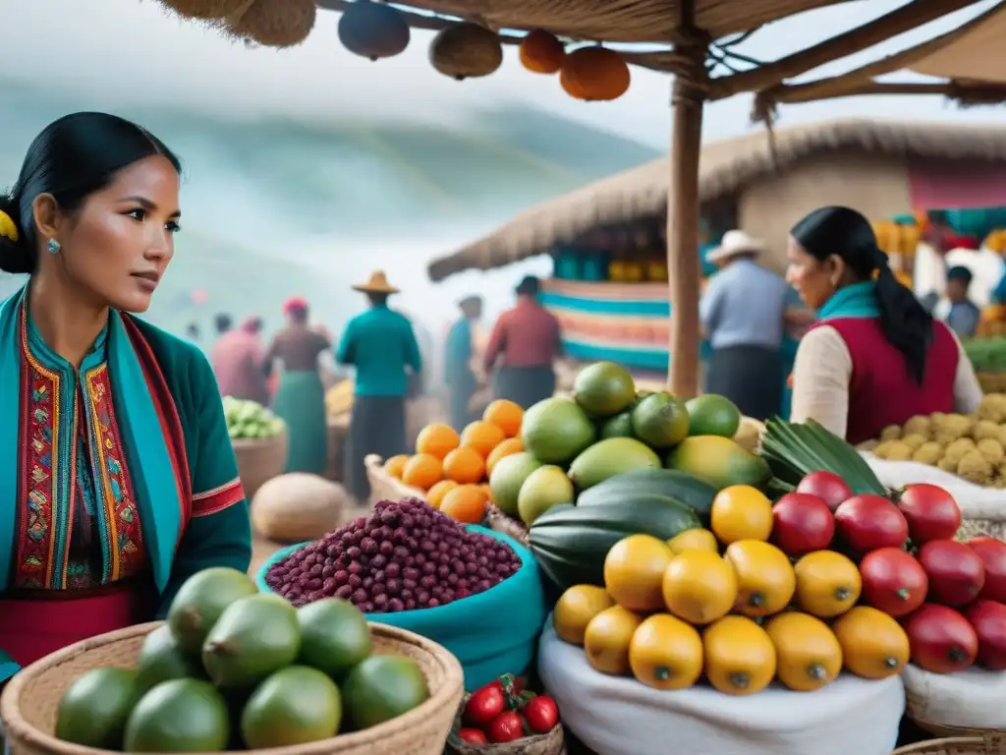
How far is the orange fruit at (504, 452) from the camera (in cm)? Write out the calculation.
Edges: (485, 466), (520, 439)
Physical span ≈ 11.5 cm
Span in the image = sqrt((520 - 485)^2 + (466 - 439)^2) = 44 px
Focal length ≈ 930 px
Depth = focal length * physical span / span in the image = 930 * 11.5 / 44 = 243.1 cm
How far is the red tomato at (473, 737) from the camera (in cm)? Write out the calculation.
Edges: (458, 734), (486, 737)
Physical span ≈ 4.5 cm
Span in the image = sqrt((486 - 458)^2 + (737 - 734)^2) = 28 px
Depth = focal length * physical span / span in the image = 930 * 4.5 / 28 = 149.5 cm
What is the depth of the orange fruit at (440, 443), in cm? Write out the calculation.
Edges: (416, 440), (459, 440)
Physical span ≈ 12.5 cm
Span in the image = 459 - 416 = 43 px
Depth = focal length * physical span / span in the image = 930 * 12.5 / 43 = 270.3 cm
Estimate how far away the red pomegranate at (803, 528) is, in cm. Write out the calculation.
Edges: (797, 492), (797, 556)
Physical span ≈ 11.4 cm
Span in the image = 556 - 492 = 64 px
Depth = focal length * physical span / span in the image = 930 * 11.4 / 64 = 165.7 cm
